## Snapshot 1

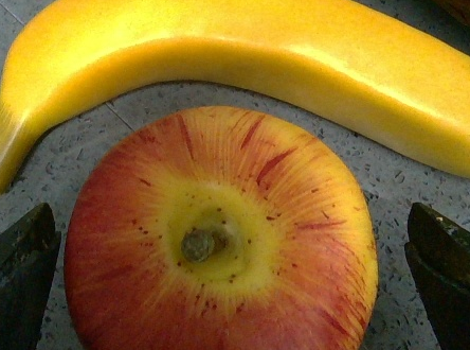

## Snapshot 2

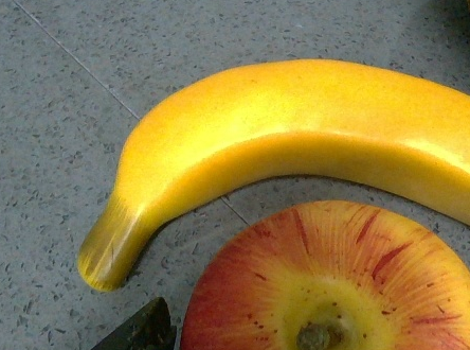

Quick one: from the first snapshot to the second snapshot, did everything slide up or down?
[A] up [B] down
[B] down
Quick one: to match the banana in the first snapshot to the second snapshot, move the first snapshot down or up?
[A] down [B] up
[A] down
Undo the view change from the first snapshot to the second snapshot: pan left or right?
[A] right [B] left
[A] right
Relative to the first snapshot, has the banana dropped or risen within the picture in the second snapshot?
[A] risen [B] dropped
[B] dropped
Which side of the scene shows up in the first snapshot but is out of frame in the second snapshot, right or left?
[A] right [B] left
[A] right
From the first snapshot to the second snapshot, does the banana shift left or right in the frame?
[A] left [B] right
[B] right
